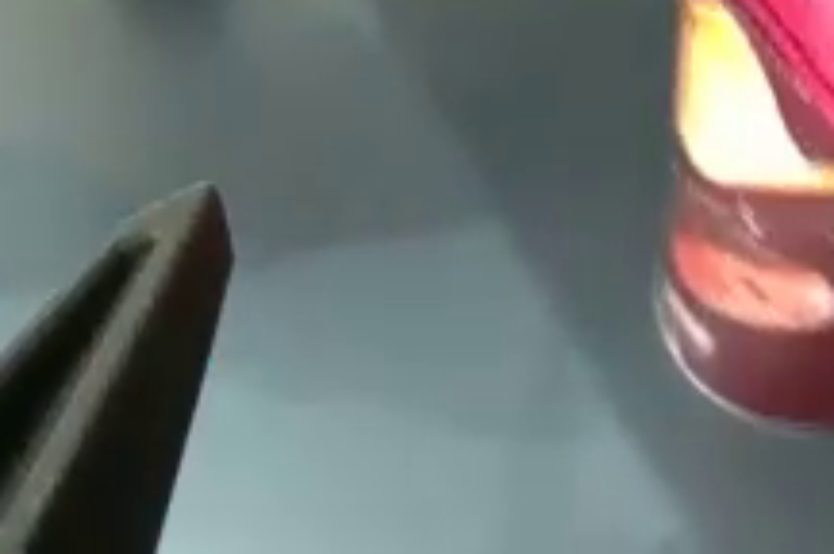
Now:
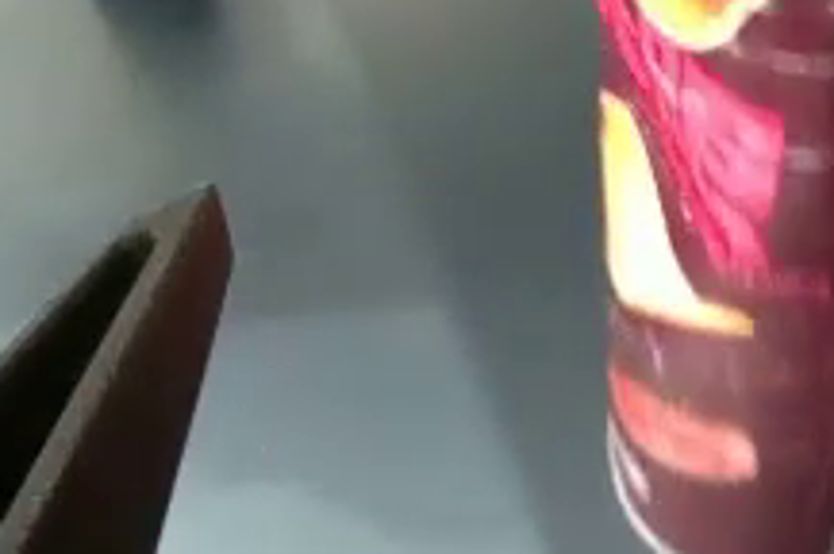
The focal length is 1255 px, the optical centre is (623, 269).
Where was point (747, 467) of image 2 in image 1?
[827, 312]
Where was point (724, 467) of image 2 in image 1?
[805, 314]
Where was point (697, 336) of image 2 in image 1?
[802, 198]
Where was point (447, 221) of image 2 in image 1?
[471, 137]
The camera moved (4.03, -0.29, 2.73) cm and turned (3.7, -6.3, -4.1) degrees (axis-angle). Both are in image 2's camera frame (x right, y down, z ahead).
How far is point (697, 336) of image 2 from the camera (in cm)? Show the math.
Match in image 1: (802, 198)
Lens distortion: small
Corrected for the turn = (802, 198) rotated by (-3.7, 6.3, 4.1) degrees = (947, 297)
Shift in x = 947 − 697 = 250 px
Pixels from centre = 947 − 623 = 324 px
Depth = (focal length × move right − pixels from centre × move ahead) ÷ shift = (1255 × 4.03 − 324 × 2.73) ÷ 250 = (5057.65 − 884.52) ÷ 250 = 4173.13 ÷ 250 = 16.7 cm
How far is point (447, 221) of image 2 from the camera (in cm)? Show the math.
Match in image 1: (471, 137)
Lens distortion: small
Corrected for the turn = (471, 137) rotated by (-3.7, 6.3, 4.1) degrees = (617, 214)
Shift in x = 617 − 447 = 170 px
Pixels from centre = 617 − 623 = -6 px
Depth = (focal length × move right − pixels from centre × move ahead) ÷ shift = (1255 × 4.03 − (-6) × 2.73) ÷ 170 = (5057.65 − (-16.38)) ÷ 170 = 5074.03 ÷ 170 = 29.8 cm
